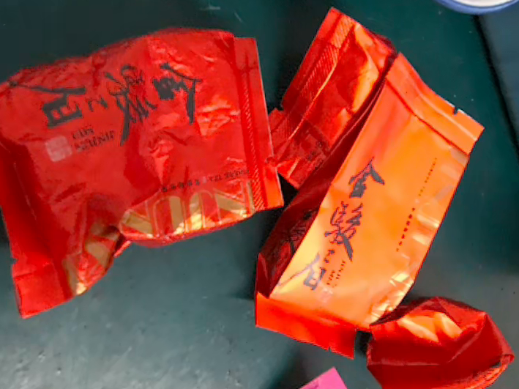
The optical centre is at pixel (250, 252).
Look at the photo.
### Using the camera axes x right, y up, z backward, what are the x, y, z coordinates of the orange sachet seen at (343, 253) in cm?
[3.3, -0.2, -17.4]

